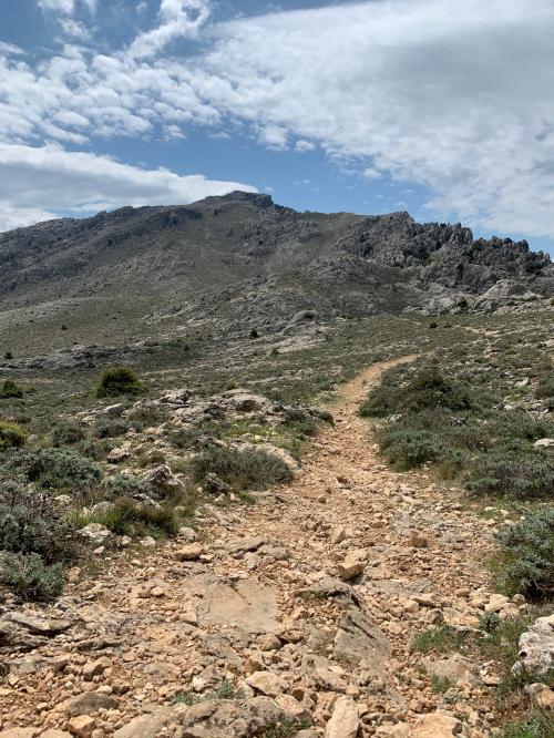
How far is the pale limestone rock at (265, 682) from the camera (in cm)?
479.7
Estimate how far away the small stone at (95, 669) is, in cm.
493.8
